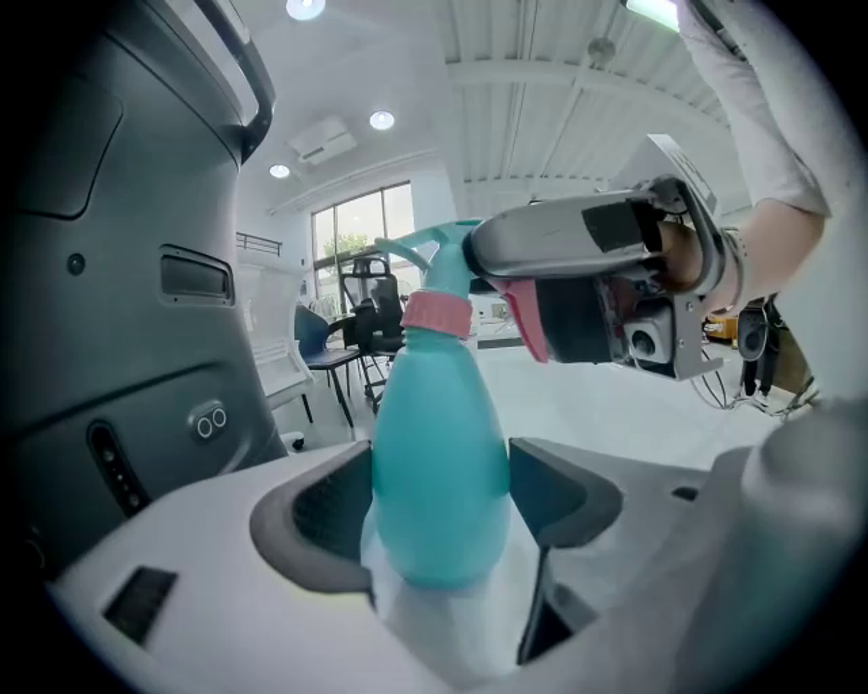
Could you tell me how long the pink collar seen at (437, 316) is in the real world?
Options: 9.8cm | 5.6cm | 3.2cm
3.2cm
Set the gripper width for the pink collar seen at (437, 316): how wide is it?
1.8cm
